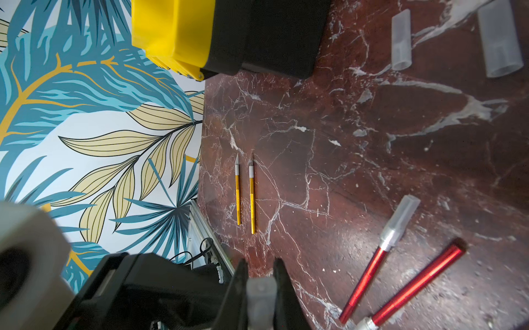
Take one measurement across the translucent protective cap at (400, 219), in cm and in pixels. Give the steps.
Real size ≈ 4.9 cm
Endpoints: (382, 249), (414, 196)
Size in pixels = √((414 - 382)² + (249 - 196)²) = 62 px
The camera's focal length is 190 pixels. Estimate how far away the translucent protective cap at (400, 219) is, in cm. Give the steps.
Distance from the camera = focal length × real size / size in pixels = 190 × 4.9 / 62 = 15.0 cm
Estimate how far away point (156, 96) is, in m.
0.55
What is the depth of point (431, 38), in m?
0.14
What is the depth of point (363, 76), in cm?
17.6
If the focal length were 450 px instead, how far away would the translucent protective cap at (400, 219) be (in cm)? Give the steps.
Distance from the camera = focal length × real size / size in pixels = 450 × 4.9 / 62 = 35.6 cm
